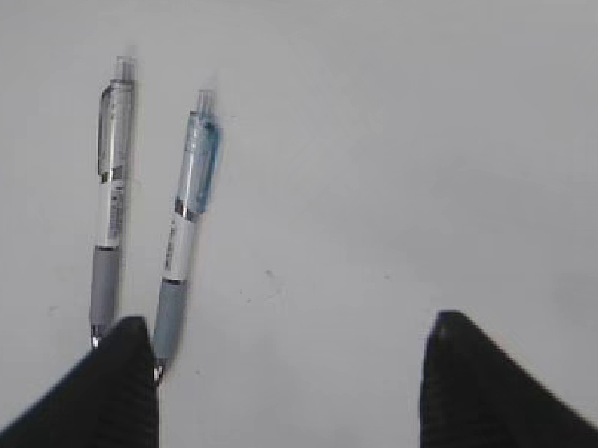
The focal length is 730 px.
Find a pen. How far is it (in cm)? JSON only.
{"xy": [201, 150], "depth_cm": 35.3}
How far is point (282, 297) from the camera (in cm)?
35.9
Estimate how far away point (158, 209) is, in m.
0.368
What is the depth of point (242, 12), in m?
0.353
